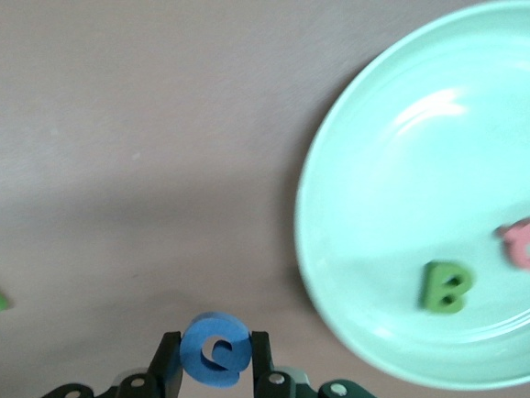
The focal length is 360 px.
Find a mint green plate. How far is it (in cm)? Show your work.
Pixel: (401, 138)
Opposite edges: (412, 32), (412, 381)
Span in the image = 381 - 32 = 349 px
Actual span ≈ 18.2 cm
Depth = focal length * actual span / span in the image = 360 * 18.2 / 349 = 18.8 cm
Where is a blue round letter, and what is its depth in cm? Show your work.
Pixel: (216, 350)
Opposite edges: (195, 380), (237, 318)
Span in the image = sqrt((237 - 195)^2 + (380 - 318)^2) = 75 px
Actual span ≈ 3.2 cm
Depth = focal length * actual span / span in the image = 360 * 3.2 / 75 = 15.4 cm
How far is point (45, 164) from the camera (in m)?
0.207
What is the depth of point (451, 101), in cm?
18.9
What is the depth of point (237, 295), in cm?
21.9
